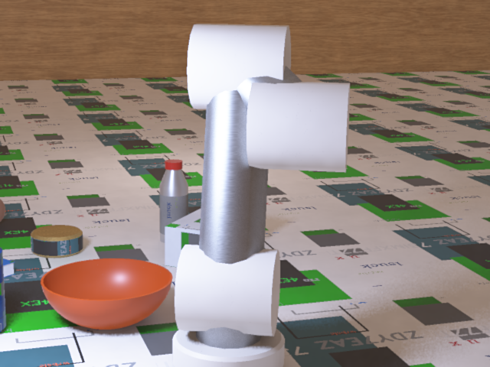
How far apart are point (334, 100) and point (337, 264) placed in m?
0.529

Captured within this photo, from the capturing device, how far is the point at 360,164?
2282 millimetres

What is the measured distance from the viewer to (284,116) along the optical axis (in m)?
1.034

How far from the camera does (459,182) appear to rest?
2108 millimetres

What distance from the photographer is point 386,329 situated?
1.239 m

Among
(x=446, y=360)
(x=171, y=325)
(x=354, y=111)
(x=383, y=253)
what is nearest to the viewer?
(x=446, y=360)

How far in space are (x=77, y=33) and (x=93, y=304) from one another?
9.354ft

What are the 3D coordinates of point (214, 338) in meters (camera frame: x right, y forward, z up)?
(-0.035, 1.083, -0.180)

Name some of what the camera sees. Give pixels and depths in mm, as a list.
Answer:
- bottle (172, 195): 1589 mm

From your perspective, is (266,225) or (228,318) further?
(266,225)

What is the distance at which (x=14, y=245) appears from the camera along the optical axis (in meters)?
1.590

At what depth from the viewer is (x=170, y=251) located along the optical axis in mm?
1482

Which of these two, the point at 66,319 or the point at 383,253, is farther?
the point at 383,253

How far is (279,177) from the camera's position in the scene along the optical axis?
6.982 ft

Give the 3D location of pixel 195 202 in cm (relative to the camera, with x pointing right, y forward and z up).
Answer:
(-10.0, 189.6, -3.8)

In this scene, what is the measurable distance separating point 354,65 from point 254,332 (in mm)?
3307

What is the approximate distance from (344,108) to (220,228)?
19.8 centimetres

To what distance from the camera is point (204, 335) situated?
1092 mm
